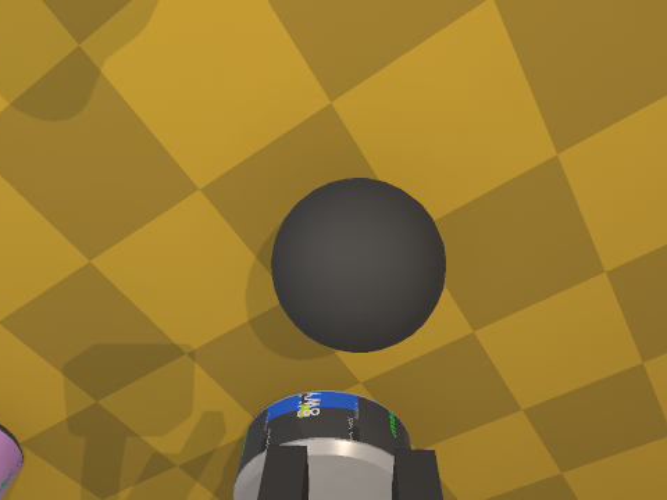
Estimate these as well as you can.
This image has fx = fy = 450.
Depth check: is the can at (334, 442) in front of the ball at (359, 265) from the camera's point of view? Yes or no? No.
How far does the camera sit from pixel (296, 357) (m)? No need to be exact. 0.21 meters.
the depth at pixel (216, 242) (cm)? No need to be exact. 18 centimeters.
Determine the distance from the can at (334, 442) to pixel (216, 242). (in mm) 95 millimeters.
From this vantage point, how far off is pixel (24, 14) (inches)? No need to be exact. 6 inches.
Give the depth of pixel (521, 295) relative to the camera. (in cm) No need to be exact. 19 centimeters.
